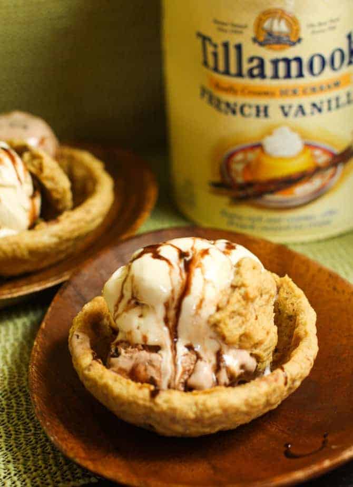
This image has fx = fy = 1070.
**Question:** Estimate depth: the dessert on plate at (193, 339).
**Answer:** The dessert on plate at (193, 339) sits about 45.5 centimetres away.

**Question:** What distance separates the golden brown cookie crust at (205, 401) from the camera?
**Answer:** I'd estimate 42.9 centimetres.

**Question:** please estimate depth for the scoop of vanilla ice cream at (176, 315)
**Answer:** It's roughly 45.4 centimetres from the lens.

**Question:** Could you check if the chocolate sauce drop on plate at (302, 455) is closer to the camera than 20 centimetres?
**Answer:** no

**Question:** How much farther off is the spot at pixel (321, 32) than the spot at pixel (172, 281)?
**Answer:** Approximately 10.9 centimetres.

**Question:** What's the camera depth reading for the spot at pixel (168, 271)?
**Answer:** The spot at pixel (168, 271) sits about 45.5 centimetres away.

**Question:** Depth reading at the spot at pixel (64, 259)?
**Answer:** It's 59.0 centimetres away.

